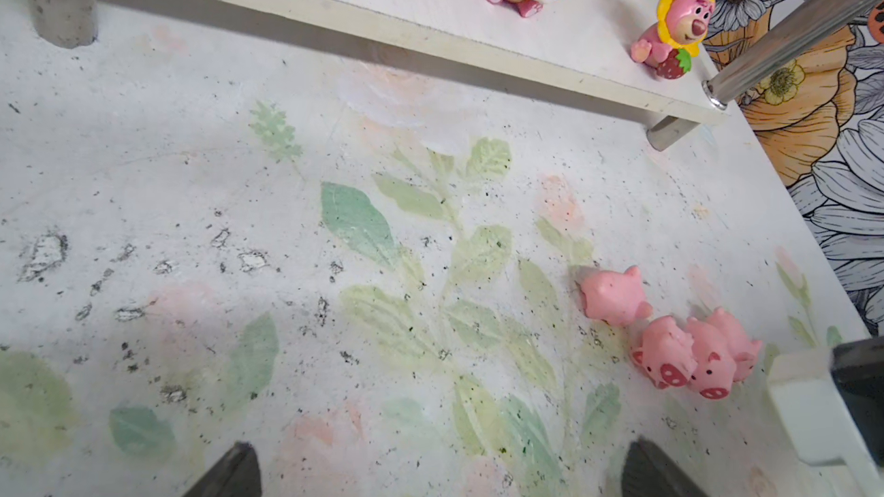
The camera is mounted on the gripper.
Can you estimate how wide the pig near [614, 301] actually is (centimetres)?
4.1
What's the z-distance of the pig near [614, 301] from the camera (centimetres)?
28.1
